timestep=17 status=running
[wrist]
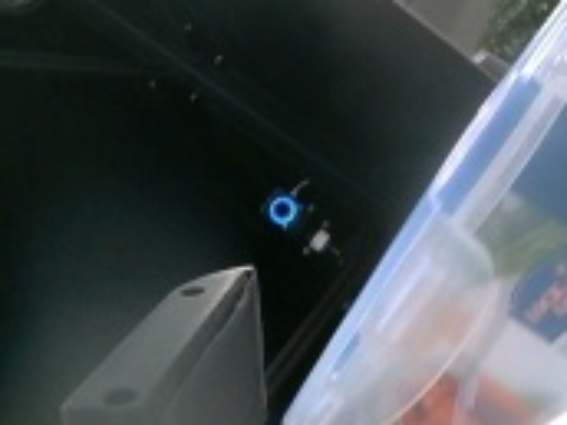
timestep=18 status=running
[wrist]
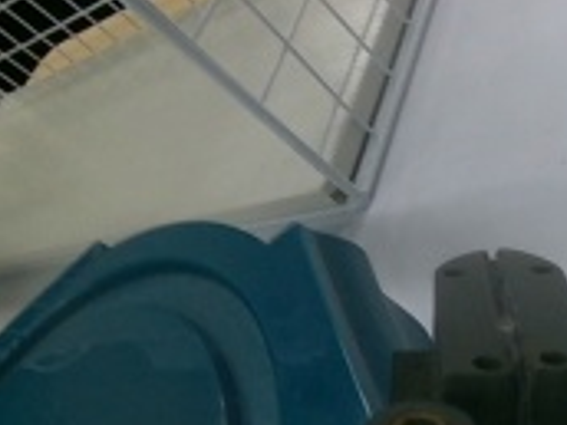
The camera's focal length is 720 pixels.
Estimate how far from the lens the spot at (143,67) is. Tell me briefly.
0.40 metres or so.
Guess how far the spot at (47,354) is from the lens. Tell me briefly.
I'd say 0.18 metres.
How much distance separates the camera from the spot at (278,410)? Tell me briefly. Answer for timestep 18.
The camera is 0.09 metres from the spot at (278,410).
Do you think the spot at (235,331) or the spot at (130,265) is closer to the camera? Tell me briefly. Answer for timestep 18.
the spot at (235,331)
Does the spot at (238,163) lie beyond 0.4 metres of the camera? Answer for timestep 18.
no
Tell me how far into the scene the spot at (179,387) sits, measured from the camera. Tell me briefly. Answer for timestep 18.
The camera is 0.12 metres from the spot at (179,387).
